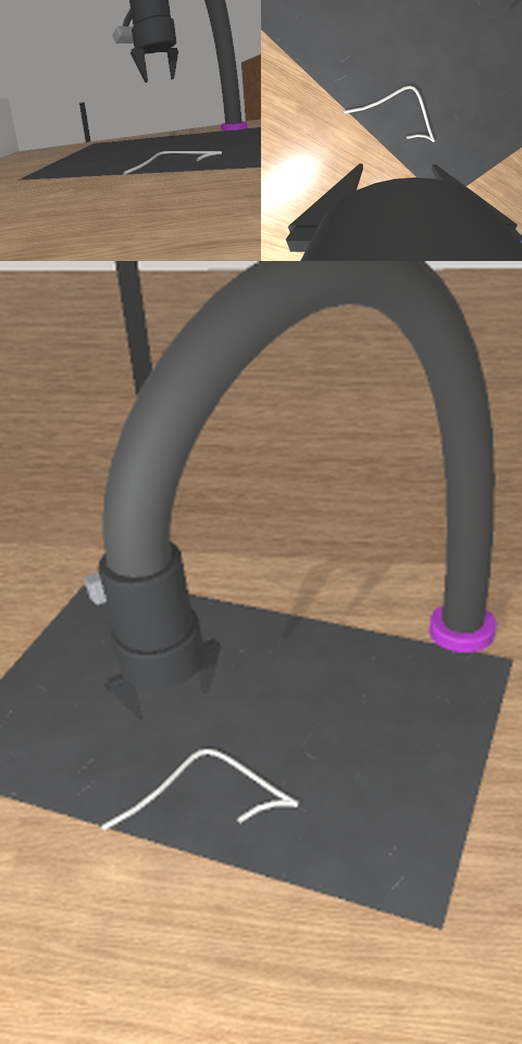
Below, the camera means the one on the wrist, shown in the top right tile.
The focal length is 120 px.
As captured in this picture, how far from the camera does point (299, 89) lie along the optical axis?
250 millimetres

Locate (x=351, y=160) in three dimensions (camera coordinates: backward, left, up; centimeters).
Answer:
(-30.8, 10.2, -7.5)

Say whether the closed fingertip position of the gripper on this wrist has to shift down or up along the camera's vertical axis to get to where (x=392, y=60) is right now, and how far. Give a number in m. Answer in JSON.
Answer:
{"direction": "up", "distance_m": 0.176}

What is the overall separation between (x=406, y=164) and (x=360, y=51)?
0.914ft

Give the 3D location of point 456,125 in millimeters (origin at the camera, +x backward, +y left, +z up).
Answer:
(-298, -160, 13)

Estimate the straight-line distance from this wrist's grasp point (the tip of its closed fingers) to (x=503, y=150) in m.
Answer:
0.366

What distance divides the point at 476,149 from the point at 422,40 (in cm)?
29.3

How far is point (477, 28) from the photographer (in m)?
0.239

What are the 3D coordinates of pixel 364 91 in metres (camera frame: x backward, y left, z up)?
(-0.260, 0.057, 0.083)

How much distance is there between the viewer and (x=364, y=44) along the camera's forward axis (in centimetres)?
23.4

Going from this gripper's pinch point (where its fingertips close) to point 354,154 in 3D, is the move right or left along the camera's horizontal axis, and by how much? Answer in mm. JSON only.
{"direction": "left", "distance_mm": 100}

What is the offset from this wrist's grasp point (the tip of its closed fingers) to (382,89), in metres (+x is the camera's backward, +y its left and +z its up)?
(-0.143, 0.026, 0.123)

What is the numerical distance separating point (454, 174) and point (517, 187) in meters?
0.222

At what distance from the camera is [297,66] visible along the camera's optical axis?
0.238 meters

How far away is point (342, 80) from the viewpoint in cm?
25.0

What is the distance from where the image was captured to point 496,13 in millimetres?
234

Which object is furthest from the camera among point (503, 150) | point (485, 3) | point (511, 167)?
point (511, 167)

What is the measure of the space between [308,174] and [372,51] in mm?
329

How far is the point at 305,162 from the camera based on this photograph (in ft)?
0.987

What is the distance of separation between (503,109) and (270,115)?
0.535m

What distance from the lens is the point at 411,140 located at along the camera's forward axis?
11.90 inches

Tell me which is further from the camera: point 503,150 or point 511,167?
point 511,167

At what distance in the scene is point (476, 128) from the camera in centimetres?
30.5

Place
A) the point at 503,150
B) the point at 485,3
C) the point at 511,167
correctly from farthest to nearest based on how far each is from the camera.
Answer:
the point at 511,167 → the point at 503,150 → the point at 485,3

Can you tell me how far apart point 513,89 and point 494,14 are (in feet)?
0.529

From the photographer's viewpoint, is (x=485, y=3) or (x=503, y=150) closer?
(x=485, y=3)

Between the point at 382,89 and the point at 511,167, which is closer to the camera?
the point at 382,89
